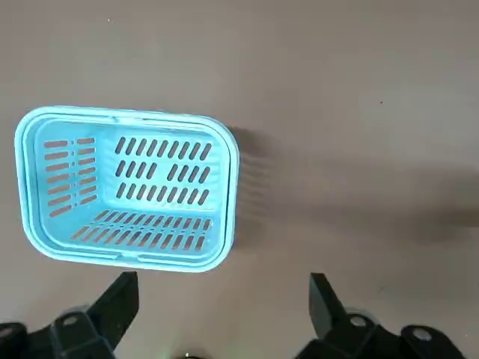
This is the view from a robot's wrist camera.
[request] need width of the basket @ <225, 149>
[reply] 32.4cm.
